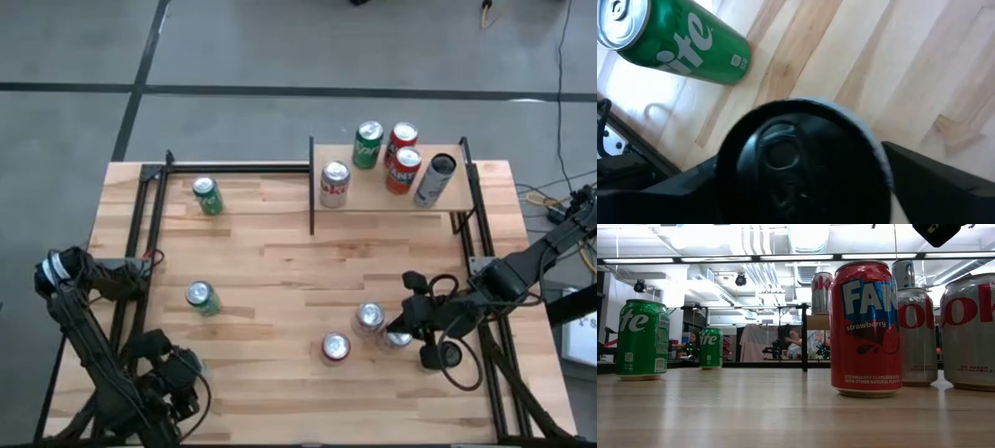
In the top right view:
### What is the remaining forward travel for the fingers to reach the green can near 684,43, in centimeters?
~6 cm.

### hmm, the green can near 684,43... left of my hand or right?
Left.

